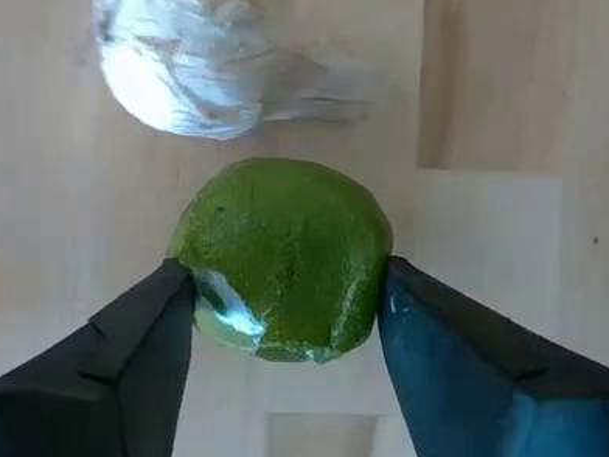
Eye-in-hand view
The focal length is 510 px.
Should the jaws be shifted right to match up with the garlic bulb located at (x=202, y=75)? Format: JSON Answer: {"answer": false}
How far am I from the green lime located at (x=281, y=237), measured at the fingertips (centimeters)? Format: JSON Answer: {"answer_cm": 1.6}
